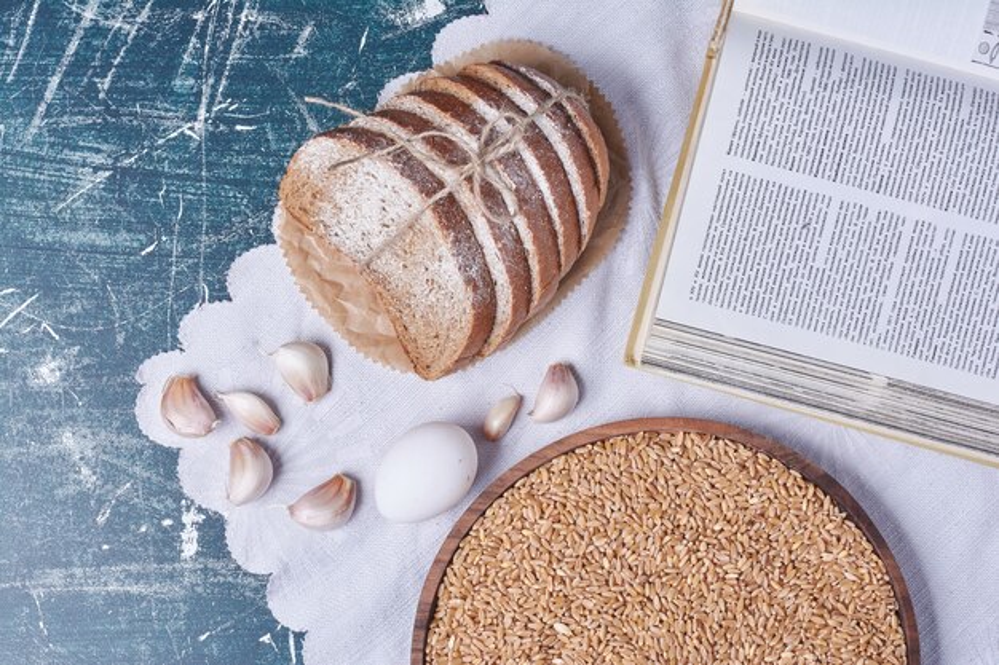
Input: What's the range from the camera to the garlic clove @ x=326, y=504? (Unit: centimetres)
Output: ~81.8 cm
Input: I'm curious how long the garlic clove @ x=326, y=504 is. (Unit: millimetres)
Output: ~34 mm
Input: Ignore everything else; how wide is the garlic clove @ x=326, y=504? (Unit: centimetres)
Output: ~2.2 cm
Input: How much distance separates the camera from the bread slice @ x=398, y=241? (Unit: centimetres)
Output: ~76.8 cm
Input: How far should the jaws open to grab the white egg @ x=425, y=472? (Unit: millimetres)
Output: ~42 mm
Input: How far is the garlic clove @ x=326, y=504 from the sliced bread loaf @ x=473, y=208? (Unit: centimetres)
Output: ~17.4 cm
